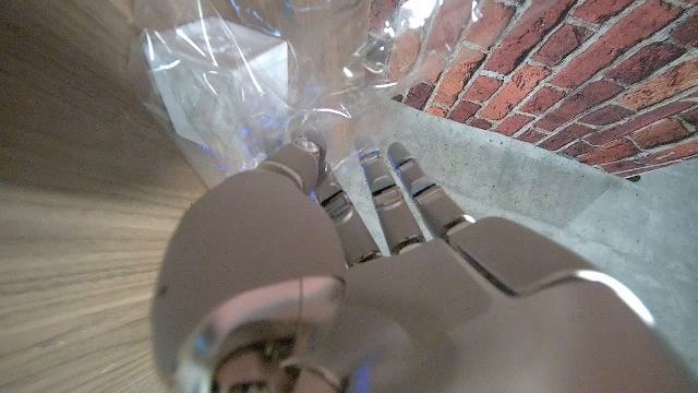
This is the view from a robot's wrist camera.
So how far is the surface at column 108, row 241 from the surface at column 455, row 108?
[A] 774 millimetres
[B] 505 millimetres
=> [A]
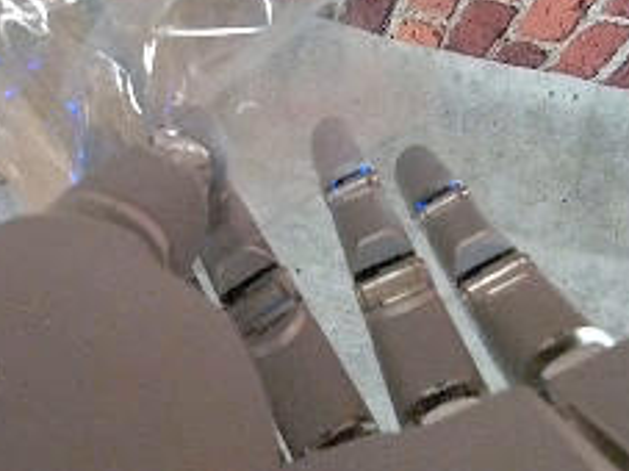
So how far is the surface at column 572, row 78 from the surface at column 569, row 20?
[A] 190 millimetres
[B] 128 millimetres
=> [A]
